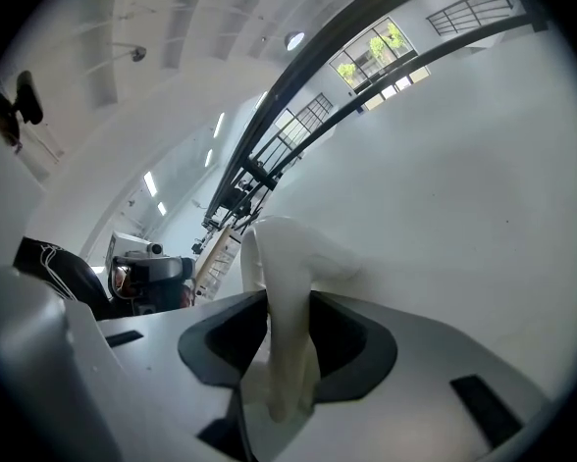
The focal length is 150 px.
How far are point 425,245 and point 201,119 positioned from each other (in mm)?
3695

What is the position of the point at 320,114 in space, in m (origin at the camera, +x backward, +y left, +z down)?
(-5.021, -1.324, -4.808)

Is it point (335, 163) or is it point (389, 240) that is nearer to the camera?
point (389, 240)

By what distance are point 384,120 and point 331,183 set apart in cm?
19.0

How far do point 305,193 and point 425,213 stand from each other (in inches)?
9.48

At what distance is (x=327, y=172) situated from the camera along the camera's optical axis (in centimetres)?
29.8

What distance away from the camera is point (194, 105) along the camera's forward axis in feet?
7.090

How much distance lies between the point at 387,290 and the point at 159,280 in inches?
8.77

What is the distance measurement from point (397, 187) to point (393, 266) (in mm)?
92

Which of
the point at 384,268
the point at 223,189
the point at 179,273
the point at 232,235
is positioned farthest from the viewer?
the point at 232,235

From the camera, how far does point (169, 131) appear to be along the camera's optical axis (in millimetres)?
1881

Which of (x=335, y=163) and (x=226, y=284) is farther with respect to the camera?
(x=226, y=284)

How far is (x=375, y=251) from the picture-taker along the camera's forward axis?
12.6cm

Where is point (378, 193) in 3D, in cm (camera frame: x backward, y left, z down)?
(-15.9, -10.8, -4.4)

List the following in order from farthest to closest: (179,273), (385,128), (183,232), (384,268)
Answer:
(183,232) > (385,128) > (179,273) > (384,268)

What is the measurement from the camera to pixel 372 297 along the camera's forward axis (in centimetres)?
10.5

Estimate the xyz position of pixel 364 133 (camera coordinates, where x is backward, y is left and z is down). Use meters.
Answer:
(-0.261, -0.165, -0.208)

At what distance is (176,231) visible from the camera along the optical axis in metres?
5.508

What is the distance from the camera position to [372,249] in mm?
130

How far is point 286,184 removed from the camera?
486mm

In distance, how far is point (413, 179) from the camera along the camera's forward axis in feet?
0.416

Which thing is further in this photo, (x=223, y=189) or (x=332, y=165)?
(x=223, y=189)

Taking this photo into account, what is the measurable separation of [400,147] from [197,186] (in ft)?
25.035
